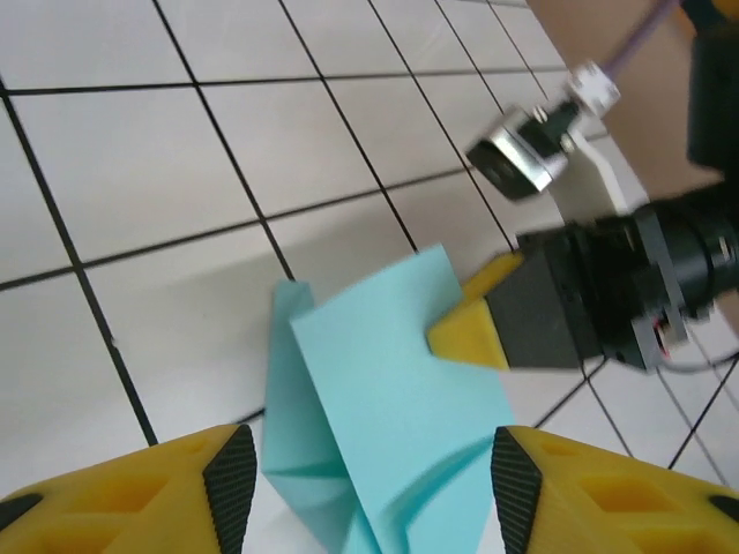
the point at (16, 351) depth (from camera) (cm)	19.1
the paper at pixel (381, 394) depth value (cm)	21.0
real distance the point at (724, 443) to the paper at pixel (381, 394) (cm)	41.6
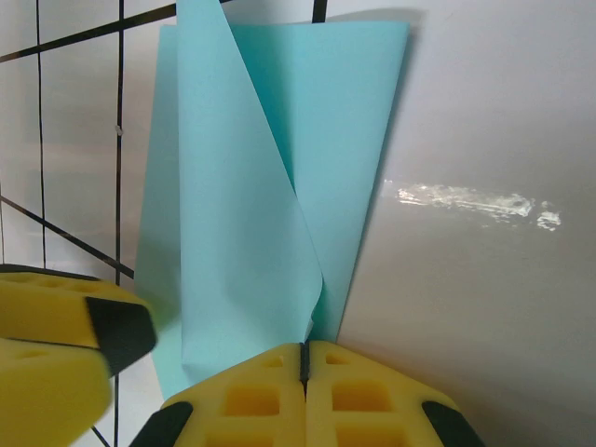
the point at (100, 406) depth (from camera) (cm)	8.5
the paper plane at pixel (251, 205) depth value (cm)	9.5
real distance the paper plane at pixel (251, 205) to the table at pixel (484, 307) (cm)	5.8
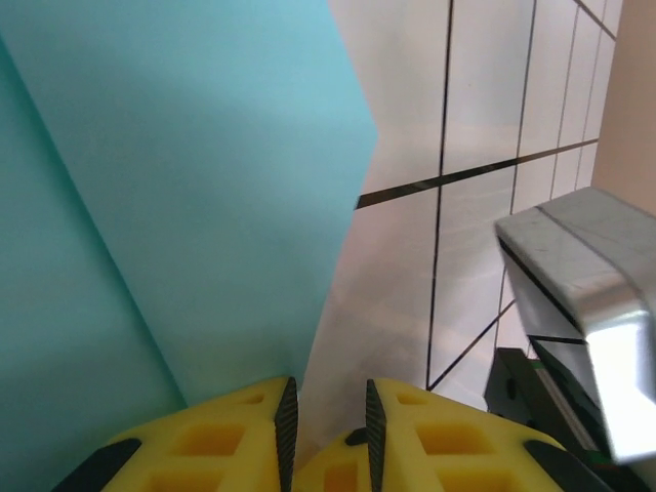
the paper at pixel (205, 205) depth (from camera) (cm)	8.2
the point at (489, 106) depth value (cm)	18.8
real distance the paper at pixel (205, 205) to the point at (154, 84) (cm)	2.4
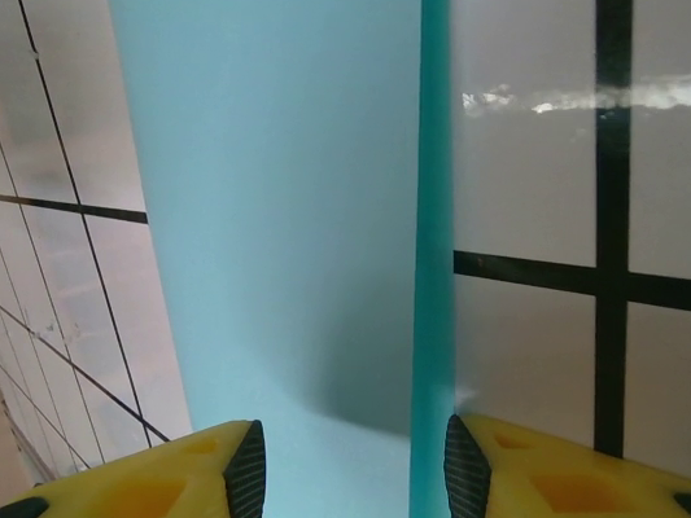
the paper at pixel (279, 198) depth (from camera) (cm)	10.7
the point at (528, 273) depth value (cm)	7.4
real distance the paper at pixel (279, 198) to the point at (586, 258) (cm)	6.2
